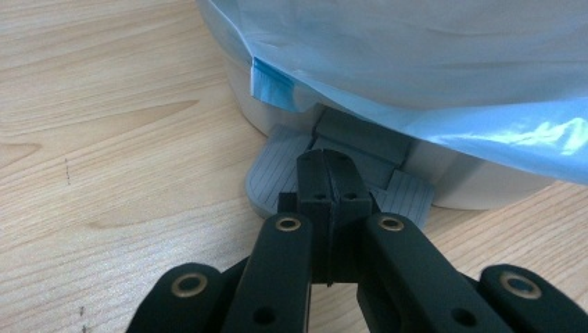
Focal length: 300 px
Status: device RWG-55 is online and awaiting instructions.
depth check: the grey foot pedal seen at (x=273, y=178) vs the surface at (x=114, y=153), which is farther the surface at (x=114, y=153)
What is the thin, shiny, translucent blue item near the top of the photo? A plastic bag
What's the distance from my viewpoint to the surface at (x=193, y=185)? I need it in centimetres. 12.8 centimeters
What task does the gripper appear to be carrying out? The gripper appears to be pressing the foot pedal of a bin.
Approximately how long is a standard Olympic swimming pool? A standard Olympic swimming pool is 50 metres long.
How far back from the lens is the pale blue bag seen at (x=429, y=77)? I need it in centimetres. 6.6 centimeters
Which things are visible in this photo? The photo shows a black gripper, a grey ribbed pedal, a white rounded container, a pale blue plastic bag and a light wood-grain surface.
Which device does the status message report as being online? RWG-55
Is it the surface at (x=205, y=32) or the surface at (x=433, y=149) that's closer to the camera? the surface at (x=433, y=149)
